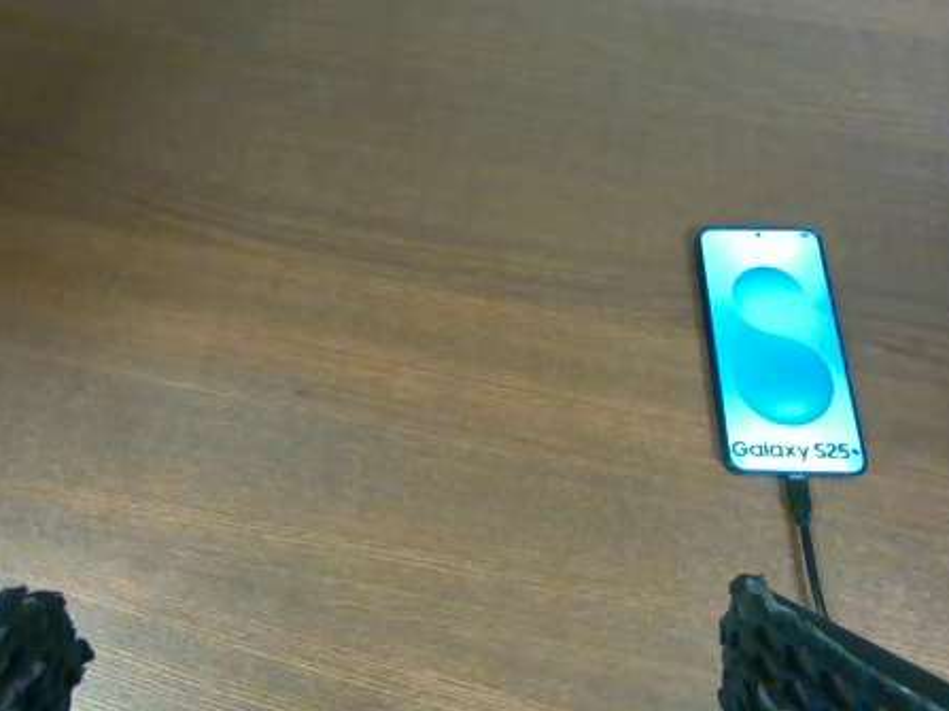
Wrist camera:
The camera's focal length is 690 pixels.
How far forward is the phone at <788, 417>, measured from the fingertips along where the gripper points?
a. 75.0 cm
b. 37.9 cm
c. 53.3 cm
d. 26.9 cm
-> d
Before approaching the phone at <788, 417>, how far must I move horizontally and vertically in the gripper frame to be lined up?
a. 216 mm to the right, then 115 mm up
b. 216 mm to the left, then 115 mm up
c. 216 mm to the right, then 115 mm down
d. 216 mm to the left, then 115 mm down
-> c
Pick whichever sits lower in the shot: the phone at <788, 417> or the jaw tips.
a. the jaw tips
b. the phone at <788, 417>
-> a
